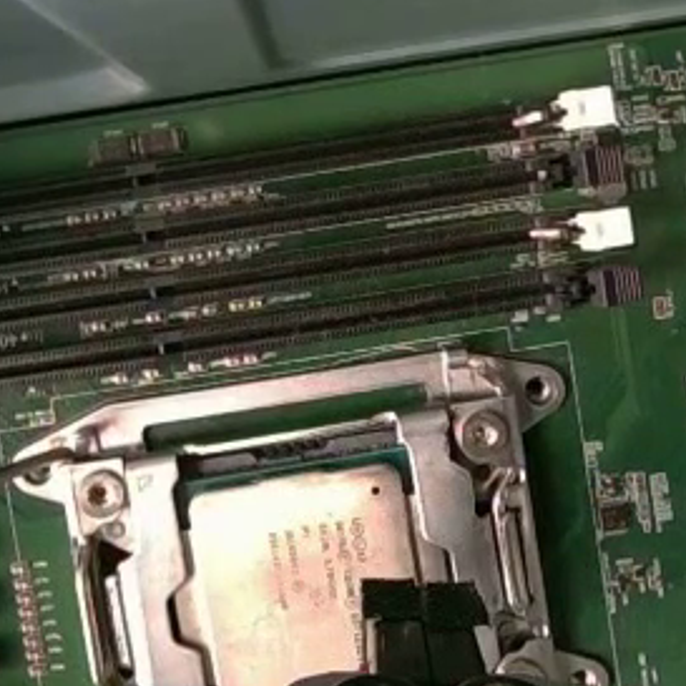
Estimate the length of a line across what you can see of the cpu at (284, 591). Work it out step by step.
True span ≈ 4.1 cm
Opposite edges: (191, 609), (416, 567)
Apparent span = √((416 − 191)² + (609 − 567)²) = 229 px
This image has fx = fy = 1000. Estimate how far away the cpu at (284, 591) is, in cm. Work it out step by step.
Depth = focal length × true span / apparent span = 1000 × 4.1 / 229 = 17.9 cm
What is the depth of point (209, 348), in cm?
18.2
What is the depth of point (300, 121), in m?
0.182
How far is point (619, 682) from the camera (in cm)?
18.5
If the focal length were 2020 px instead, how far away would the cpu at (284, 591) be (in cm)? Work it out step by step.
Depth = focal length × true span / apparent span = 2020 × 4.1 / 229 = 36.2 cm
